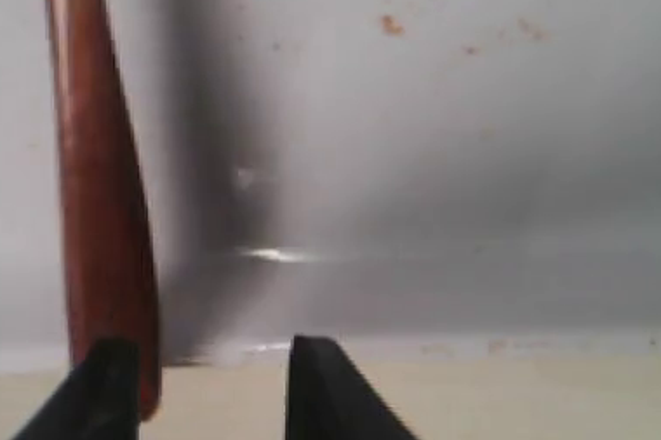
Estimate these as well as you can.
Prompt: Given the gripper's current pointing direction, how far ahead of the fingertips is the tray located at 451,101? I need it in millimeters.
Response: Approximately 31 mm.

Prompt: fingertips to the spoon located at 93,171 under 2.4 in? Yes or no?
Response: Yes

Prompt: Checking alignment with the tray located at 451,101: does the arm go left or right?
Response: Right!

